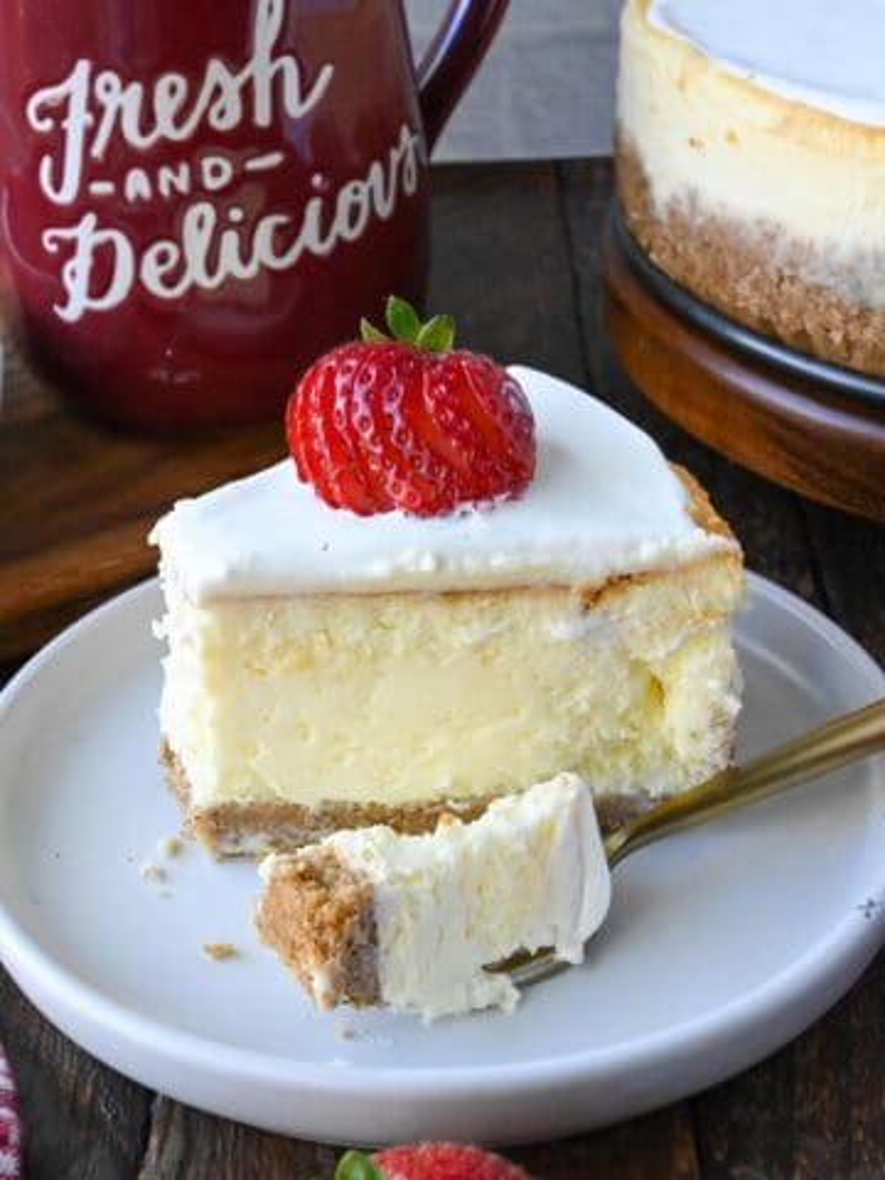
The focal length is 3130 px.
To fit around the slice of cheesecake at (448, 640), the fingers should spread 7.3 cm.
The true width of the fresh strawberry at (409, 421) is 4.0 cm.
